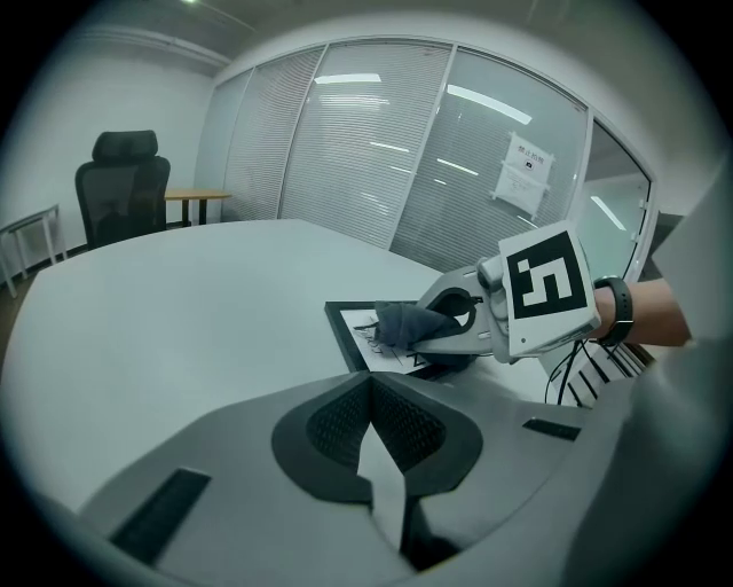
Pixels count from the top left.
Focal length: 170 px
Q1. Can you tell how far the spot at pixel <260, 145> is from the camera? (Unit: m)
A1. ~1.304 meters

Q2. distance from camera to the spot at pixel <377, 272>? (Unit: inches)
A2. ~18.1 inches

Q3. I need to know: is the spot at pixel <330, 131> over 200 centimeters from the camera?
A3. no

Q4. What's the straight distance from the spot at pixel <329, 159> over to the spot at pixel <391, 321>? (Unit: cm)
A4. ~152.8 centimeters

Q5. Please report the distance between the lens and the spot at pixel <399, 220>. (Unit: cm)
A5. ~122.0 centimeters

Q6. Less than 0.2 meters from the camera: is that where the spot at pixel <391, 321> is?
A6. yes

